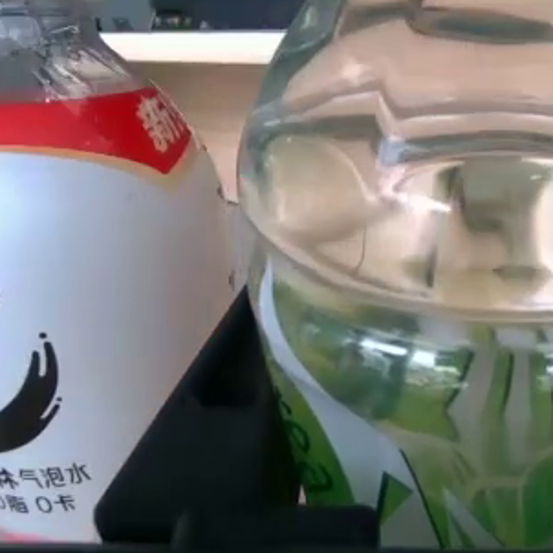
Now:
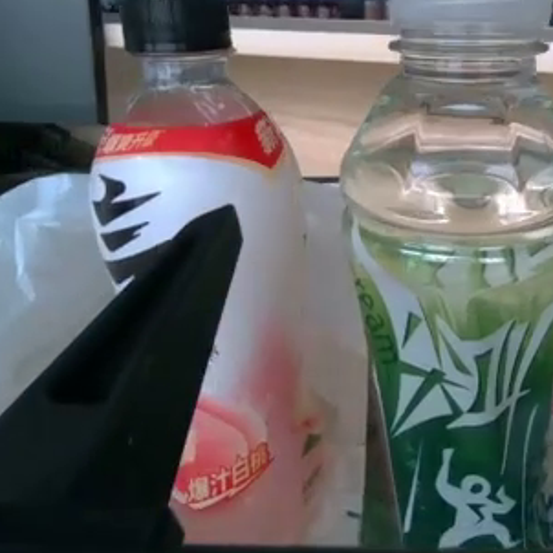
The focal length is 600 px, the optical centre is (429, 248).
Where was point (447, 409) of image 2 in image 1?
out of view
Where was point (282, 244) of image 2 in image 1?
[190, 300]
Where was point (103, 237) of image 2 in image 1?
out of view
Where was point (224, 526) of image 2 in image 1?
out of view
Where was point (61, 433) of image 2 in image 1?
on the gripper
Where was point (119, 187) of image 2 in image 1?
out of view
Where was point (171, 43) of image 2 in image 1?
out of view
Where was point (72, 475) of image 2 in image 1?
on the gripper
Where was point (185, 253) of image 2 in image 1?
on the gripper
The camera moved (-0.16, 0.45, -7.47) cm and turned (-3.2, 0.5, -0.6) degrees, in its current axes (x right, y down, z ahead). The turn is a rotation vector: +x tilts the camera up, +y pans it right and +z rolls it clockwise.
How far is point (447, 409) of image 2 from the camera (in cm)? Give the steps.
Match in image 1: out of view, so can't triangulate
Depth by eye ~ 16.6 cm
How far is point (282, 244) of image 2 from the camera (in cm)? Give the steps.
Match in image 1: (190, 300)
Lens distortion: small
With the camera's turn undone = (190, 300) rotated by (3.2, -0.5, 0.6) degrees = (184, 264)
Disparity in x = 184 - 282 = -98 px
Pixels from centre = 184 - 429 = -245 px
Depth = (focal length * move right - pixels from centre * move ahead) / disparity = (600 * (-0.16) - (-245) * (-7.47)) / (-98) = (-96 - 1830.15) / (-98) = -1926.15 / (-98) = 19.7 cm
